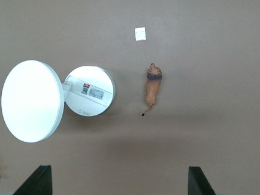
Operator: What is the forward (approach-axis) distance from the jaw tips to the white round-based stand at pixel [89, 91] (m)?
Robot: 0.374 m
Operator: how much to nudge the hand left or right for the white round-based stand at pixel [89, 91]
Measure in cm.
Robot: left 9.8 cm
